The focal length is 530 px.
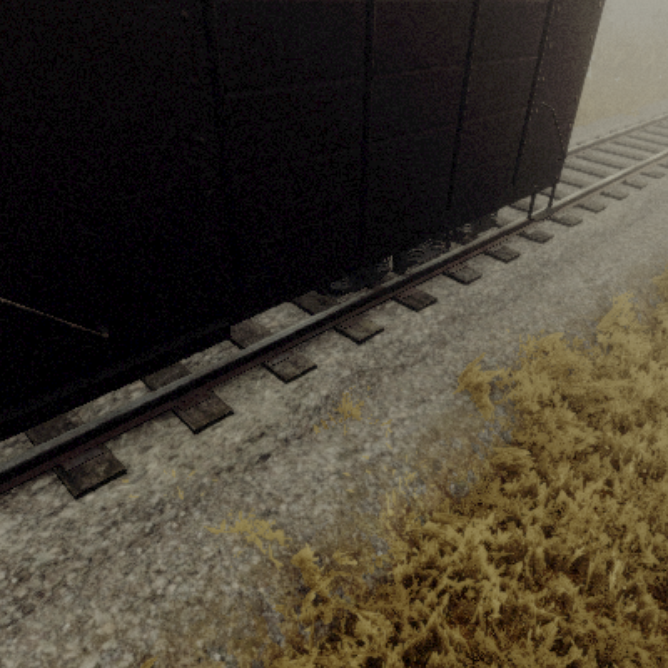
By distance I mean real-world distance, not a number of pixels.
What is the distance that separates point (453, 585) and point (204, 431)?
2518 mm

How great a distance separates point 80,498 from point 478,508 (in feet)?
10.8

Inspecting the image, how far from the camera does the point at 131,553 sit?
4.11m

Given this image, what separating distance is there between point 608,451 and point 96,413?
4965mm

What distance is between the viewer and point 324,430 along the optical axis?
5.17 metres

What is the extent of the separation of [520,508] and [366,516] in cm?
149

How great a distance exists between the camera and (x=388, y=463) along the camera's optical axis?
4.84 m

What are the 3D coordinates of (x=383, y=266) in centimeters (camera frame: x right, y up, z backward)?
(61, 77, -628)

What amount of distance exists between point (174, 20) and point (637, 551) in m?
5.27

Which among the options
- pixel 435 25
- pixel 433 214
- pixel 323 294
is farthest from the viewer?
pixel 323 294

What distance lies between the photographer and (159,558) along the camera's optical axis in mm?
4065

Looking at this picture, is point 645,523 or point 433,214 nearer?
point 645,523

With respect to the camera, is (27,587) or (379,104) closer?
(27,587)

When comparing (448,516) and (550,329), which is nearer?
(448,516)

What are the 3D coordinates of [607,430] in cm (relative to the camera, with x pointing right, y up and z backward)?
(287, -102, -533)

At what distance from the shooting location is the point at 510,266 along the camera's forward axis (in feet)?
25.4

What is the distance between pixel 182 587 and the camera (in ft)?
12.7

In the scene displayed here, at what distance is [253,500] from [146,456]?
39.6 inches

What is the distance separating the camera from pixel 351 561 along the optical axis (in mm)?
4019

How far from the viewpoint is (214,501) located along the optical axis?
449 cm

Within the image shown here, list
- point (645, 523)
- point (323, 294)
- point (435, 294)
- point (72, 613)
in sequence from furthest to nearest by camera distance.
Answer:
1. point (435, 294)
2. point (323, 294)
3. point (645, 523)
4. point (72, 613)

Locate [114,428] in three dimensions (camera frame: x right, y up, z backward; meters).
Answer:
(-1.90, -0.85, -4.86)

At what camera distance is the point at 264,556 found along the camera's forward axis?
4081 mm
